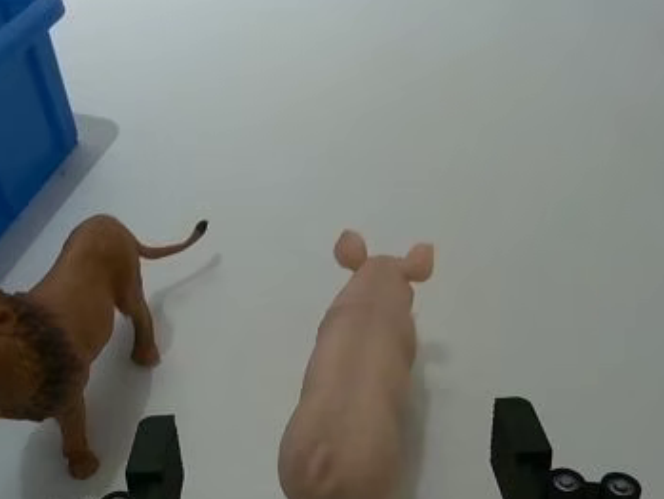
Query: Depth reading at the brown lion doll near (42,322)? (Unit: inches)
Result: 7.5in
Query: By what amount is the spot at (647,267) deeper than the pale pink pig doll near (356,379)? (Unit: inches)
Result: 3.7in
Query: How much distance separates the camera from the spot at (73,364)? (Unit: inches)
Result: 7.8in
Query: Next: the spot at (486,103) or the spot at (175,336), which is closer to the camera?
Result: the spot at (175,336)
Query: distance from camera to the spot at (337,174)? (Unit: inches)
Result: 13.0in
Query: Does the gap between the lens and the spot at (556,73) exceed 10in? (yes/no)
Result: yes
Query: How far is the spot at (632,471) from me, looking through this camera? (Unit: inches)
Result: 8.8in
